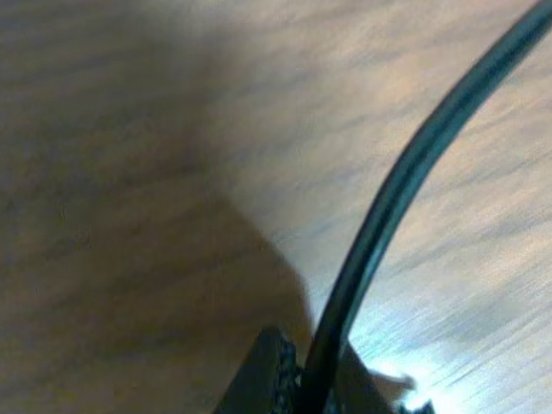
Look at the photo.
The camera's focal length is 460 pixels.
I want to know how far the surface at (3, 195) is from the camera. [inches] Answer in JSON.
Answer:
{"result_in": 3.6}
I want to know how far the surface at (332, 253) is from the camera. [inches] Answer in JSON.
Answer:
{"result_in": 4.1}
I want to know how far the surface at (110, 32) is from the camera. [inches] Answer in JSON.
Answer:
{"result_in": 3.6}
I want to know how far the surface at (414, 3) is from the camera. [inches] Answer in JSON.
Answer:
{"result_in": 4.1}
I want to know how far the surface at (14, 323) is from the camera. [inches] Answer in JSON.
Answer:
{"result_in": 3.6}
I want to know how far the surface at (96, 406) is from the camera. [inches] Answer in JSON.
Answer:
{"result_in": 3.8}
